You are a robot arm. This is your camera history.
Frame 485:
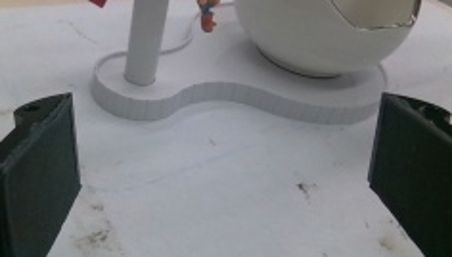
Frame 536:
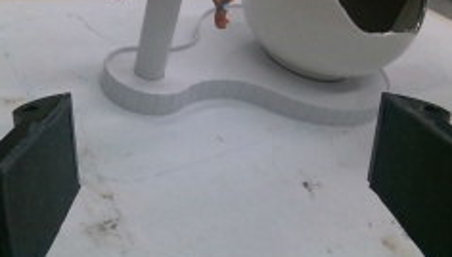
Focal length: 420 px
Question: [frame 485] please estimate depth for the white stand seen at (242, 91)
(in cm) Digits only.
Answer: 29.2

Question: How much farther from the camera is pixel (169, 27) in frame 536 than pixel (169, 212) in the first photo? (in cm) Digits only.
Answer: 4.1

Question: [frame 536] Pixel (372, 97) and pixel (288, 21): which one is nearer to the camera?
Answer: pixel (288, 21)

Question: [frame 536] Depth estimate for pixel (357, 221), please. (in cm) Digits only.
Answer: 23.8

